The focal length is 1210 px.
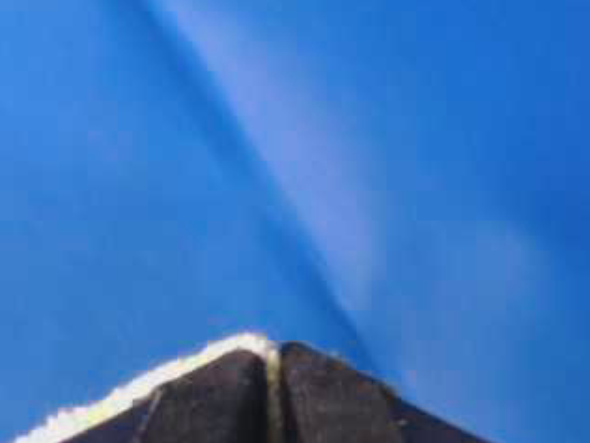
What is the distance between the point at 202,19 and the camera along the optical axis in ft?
0.924

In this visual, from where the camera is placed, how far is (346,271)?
25.8 cm

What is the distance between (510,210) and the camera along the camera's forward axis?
0.270 m

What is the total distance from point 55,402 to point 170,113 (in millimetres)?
71

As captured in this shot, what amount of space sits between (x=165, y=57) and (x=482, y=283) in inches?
3.47

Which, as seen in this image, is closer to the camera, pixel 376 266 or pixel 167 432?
pixel 167 432

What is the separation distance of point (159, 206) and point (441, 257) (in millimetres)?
63

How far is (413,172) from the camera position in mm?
271

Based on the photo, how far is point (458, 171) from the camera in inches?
10.72

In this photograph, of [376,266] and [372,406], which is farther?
[376,266]

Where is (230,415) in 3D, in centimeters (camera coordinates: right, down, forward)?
(-0.6, 1.9, 11.6)

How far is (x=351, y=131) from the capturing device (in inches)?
10.75

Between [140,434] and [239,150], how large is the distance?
0.547 feet

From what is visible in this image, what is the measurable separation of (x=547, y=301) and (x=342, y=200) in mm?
49

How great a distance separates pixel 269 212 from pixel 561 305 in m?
0.066

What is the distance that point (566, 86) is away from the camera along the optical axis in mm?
281

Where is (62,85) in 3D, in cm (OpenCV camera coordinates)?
(-5.3, -3.1, 28.2)

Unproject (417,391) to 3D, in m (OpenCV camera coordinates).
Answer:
(0.025, 0.035, 0.251)

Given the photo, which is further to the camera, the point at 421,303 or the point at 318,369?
the point at 421,303

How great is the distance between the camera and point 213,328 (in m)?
0.258

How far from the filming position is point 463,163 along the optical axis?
0.273 m
